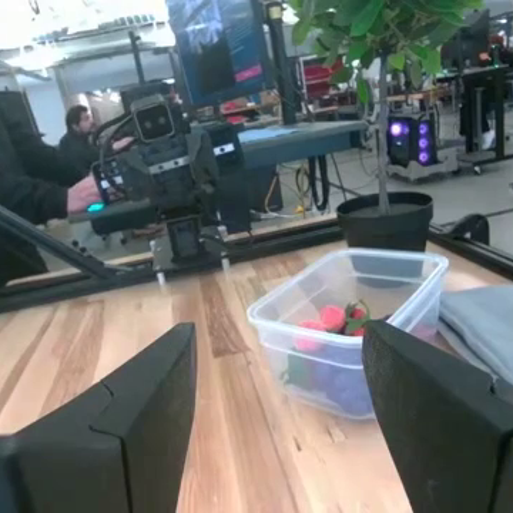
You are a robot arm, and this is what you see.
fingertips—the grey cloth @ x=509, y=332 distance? 386 millimeters, roughly.
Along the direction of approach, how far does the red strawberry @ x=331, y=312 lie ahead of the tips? 311 millimeters in the pointing direction.
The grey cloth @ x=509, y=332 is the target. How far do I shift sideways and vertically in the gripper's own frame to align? In the gripper's frame, pointing the fingers straight at the grey cloth @ x=509, y=332 calls for a shift of 232 millimeters to the right and 151 millimeters down.
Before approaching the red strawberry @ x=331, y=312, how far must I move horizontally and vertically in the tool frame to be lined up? Move 80 millimeters to the right and 153 millimeters down.
